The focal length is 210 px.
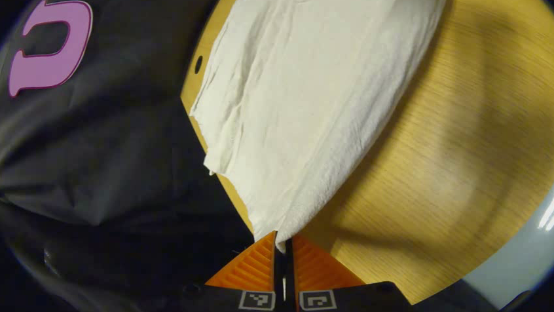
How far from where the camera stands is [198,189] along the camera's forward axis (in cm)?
68.1

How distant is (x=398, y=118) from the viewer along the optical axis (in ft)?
0.362

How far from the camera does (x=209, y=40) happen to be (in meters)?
0.465

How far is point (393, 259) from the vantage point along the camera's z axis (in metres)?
0.109

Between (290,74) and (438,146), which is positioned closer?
(438,146)

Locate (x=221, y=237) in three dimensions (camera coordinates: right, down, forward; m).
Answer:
(-0.188, 0.312, 0.640)

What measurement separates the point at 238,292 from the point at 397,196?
106mm

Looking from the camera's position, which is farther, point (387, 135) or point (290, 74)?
point (290, 74)

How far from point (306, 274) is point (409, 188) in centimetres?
8.0

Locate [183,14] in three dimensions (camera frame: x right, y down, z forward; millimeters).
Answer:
(-312, -510, 480)

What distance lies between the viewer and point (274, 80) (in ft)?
0.667

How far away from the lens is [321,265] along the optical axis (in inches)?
3.72

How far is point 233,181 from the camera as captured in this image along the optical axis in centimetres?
27.4

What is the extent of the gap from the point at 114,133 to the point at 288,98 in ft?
2.073

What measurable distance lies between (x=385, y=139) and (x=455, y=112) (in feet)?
0.163

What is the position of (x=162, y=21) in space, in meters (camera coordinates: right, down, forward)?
(-0.367, -0.466, 0.453)

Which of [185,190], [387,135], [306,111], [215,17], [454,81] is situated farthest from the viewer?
[185,190]

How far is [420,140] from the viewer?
10.0cm

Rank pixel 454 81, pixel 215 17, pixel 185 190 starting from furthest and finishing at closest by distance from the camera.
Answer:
pixel 185 190, pixel 215 17, pixel 454 81

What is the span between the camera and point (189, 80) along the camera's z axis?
586 mm

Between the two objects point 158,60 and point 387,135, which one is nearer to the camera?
point 387,135

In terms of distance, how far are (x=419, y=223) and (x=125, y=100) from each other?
754mm

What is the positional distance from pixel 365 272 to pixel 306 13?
266 millimetres
